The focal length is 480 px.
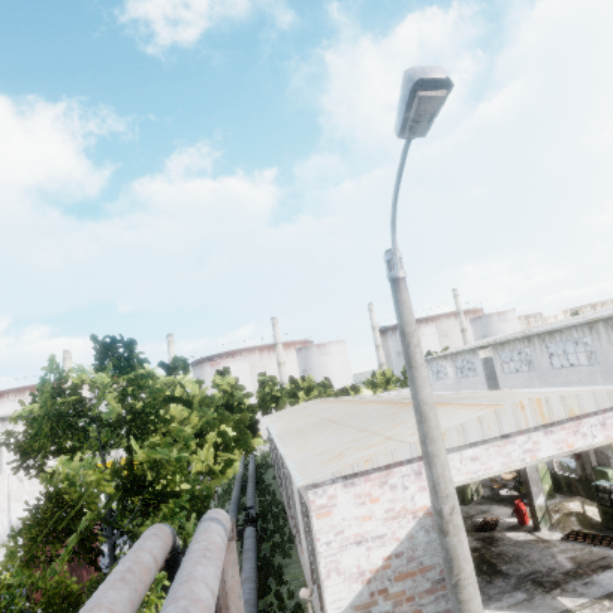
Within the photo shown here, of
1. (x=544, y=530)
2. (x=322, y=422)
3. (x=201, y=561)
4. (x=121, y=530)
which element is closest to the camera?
(x=201, y=561)

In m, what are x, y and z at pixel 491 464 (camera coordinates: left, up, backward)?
(-5.21, -4.41, -13.01)

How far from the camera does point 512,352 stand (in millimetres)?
46145

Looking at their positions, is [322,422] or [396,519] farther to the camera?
[322,422]

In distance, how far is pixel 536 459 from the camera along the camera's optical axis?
1315 centimetres

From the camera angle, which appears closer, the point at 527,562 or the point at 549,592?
the point at 549,592

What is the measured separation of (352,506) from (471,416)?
408 centimetres

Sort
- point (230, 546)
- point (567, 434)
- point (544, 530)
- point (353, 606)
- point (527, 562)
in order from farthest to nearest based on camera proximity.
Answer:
1. point (544, 530)
2. point (527, 562)
3. point (567, 434)
4. point (353, 606)
5. point (230, 546)

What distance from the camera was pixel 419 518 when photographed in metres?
12.6

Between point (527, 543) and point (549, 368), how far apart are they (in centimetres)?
2287

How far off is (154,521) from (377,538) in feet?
17.6

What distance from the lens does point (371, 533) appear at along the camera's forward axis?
1243 cm

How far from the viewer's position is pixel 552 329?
115 ft

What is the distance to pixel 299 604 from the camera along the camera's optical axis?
669 inches

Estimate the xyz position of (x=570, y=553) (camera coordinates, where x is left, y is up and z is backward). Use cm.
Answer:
(-912, -852, -1583)

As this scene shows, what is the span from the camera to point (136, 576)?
7188 millimetres

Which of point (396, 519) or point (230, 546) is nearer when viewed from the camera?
point (230, 546)

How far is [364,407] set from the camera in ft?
88.9

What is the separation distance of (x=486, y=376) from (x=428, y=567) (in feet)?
129

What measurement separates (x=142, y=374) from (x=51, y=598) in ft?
14.0

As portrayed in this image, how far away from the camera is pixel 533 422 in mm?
13085

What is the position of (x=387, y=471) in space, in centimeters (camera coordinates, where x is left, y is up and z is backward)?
(-225, -437, -1274)

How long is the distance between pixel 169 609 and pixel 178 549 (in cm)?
514
